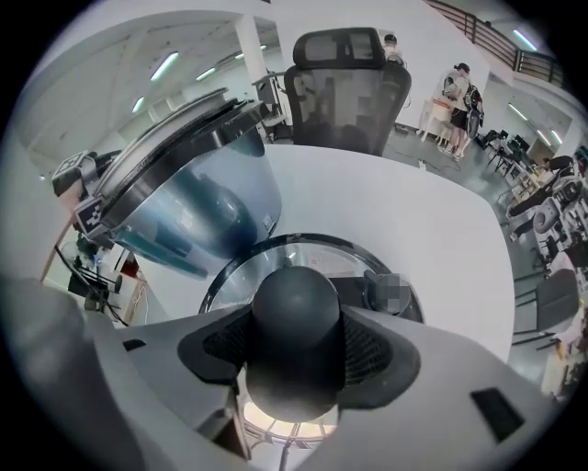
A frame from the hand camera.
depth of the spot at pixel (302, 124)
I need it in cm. 54.7 centimeters
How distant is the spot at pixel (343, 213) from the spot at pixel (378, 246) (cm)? 8.8 centimeters
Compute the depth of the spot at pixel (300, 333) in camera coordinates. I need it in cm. 6.9 centimeters
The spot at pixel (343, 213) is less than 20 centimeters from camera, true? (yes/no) no
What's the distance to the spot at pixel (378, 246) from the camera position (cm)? 21.4 centimeters
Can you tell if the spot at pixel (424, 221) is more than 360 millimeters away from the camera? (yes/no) no
